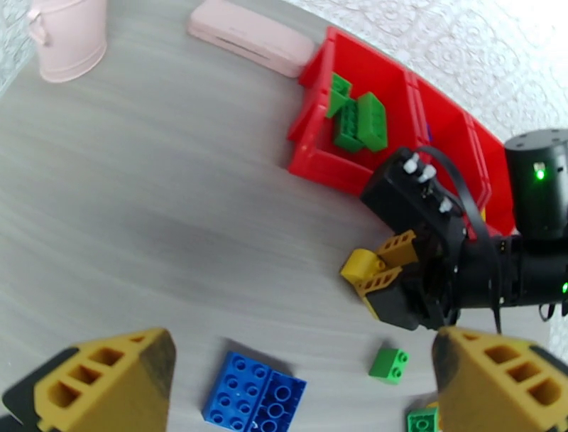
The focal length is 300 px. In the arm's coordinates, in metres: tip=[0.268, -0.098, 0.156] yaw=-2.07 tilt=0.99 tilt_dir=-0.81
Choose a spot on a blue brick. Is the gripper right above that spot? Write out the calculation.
Blue brick: at (275, 413)
Where the gripper would land: (217, 341)
Error right in the image ~ 0.042 m
Error up in the image ~ -0.059 m
Image right, in the arm's axes = (cos(yaw), sin(yaw)) = (cos(-2.07), sin(-2.07)) = (-0.479, -0.878)
Image up, in the arm's axes = (-sin(yaw), cos(yaw)) = (0.878, -0.479)
Move = error right * image right + error up * image up = 0.042 * (-0.479, -0.878) + (-0.059) * (0.878, -0.479) = (-0.072, -0.009) m
Goal = tip + move = (0.268, -0.098) + (-0.072, -0.009) = (0.196, -0.107) m
Distance to move = sqrt((-0.072)**2 + (-0.009)**2) = 0.073 m
Lined up (within 0.02 m)? 0.073 >= 0.02, so no
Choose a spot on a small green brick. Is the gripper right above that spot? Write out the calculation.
Small green brick: at (371, 126)
Where the gripper would land: (217, 341)
Error right in the image ~ 0.126 m
Error up in the image ~ 0.211 m
Image right, in the arm's axes = (cos(yaw), sin(yaw)) = (cos(-2.07), sin(-2.07)) = (-0.479, -0.878)
Image up, in the arm's axes = (-sin(yaw), cos(yaw)) = (0.878, -0.479)
Move = error right * image right + error up * image up = 0.126 * (-0.479, -0.878) + 0.211 * (0.878, -0.479) = (0.125, -0.212) m
Goal = tip + move = (0.268, -0.098) + (0.125, -0.212) = (0.393, -0.310) m
Distance to move = sqrt(0.125**2 + (-0.212)**2) = 0.246 m
Lined up (within 0.02 m)? 0.246 >= 0.02, so no
